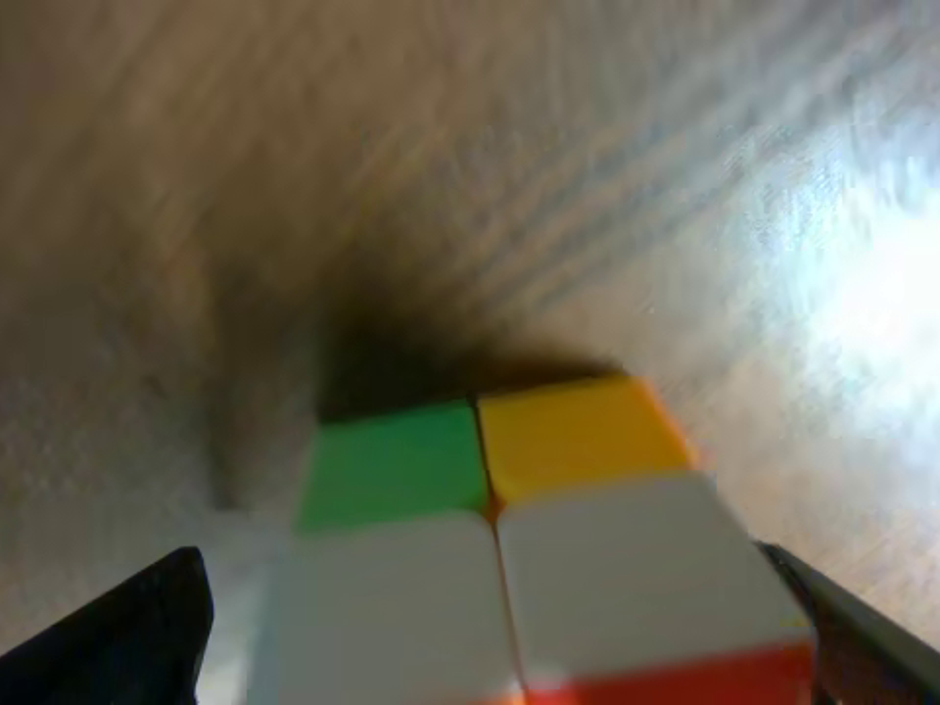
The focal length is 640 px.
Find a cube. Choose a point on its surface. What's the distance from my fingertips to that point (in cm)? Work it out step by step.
Where the fingertips would meet: pixel (459, 583), depth ≈ 9.5 cm
Cube: pixel (655, 610), depth ≈ 6.1 cm
Forward = object depth - fingertip depth = 6.1 - 9.5 = -3.4 cm
Right of the fingertips ≈ 1.9 cm
Down from the fingertips ≈ -1.0 cm
Straight-line distance = √(forward² + right² + down²) = √((-3.4)² + 1.9² + (-1.0)²) = 4.0 cm
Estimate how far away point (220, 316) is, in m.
0.089
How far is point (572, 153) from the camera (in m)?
0.083
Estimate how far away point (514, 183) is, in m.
0.084
